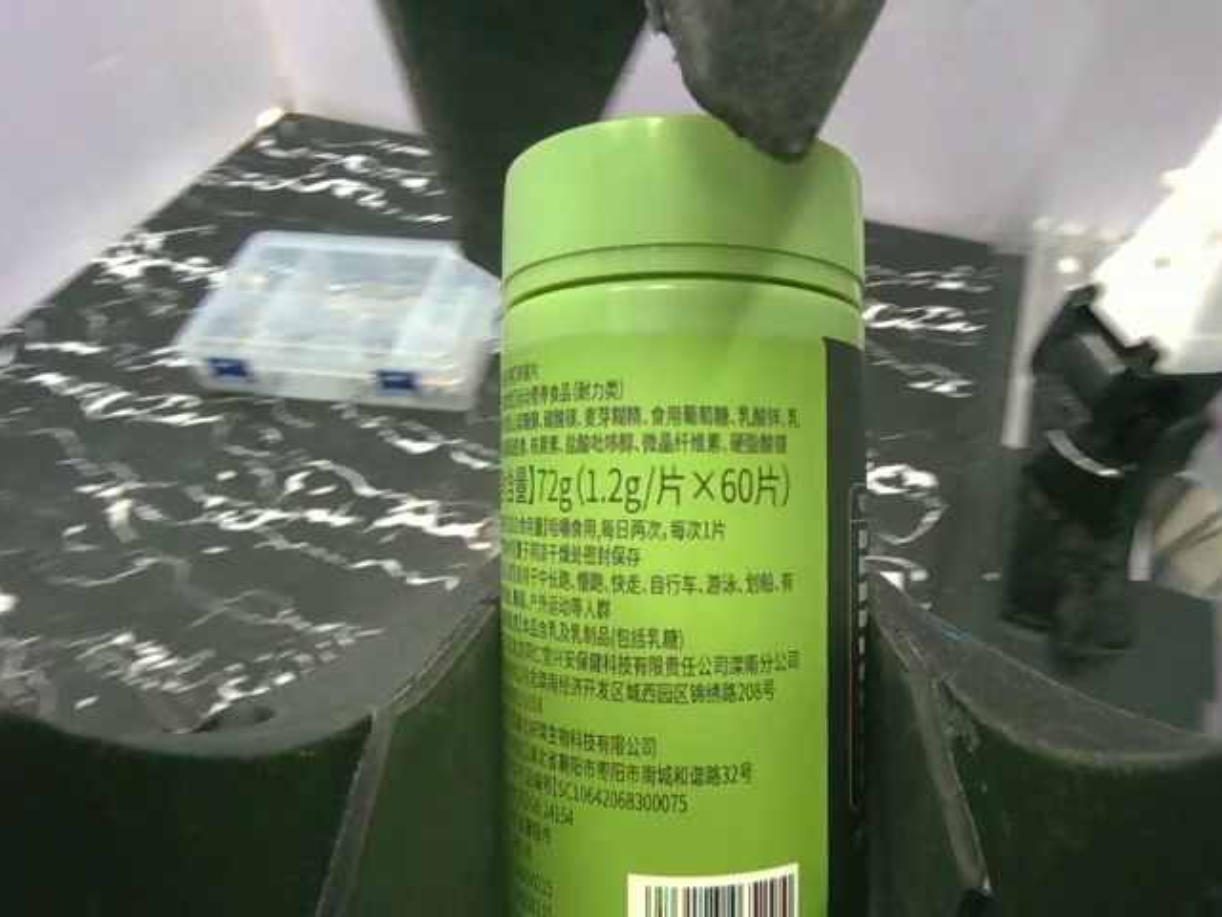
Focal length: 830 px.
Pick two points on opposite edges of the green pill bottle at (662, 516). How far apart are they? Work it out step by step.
Physical span ≈ 4.4 cm
Edges: (503, 516), (863, 516)
Apparent span = 863 − 503 = 360 px
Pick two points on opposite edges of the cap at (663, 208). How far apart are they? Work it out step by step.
Physical span ≈ 4.3 cm
Edges: (505, 212), (860, 204)
Apparent span = √((860 − 505)² + (212 − 204)²) = 355 px
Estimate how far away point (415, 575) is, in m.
0.486
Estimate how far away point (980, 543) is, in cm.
50.1
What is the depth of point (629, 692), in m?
0.090
